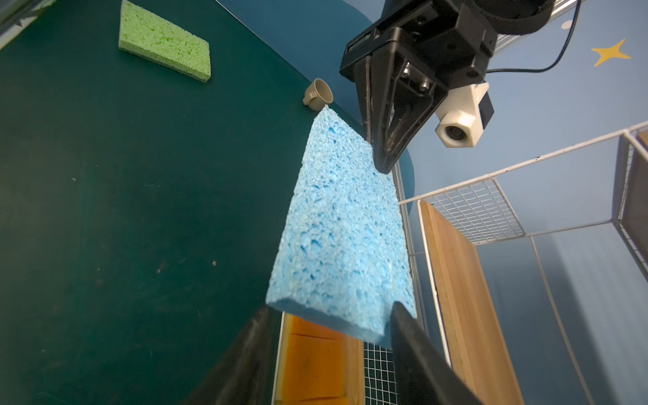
1. How far away is the blue sponge near (340, 277) from the hand's fingertips? I need it in millimetres.
17 millimeters
2. I'm aiming for the green sponge near (152, 37): left or right from here?
Left
3. How far should I advance the hand so its fingertips are level with the green sponge near (152, 37)? I need it in millimetres.
329 millimeters
4. How much should the hand move up or down, in its own frame, to line up with the green sponge near (152, 37)? I need it in millimetres.
Up by 118 millimeters
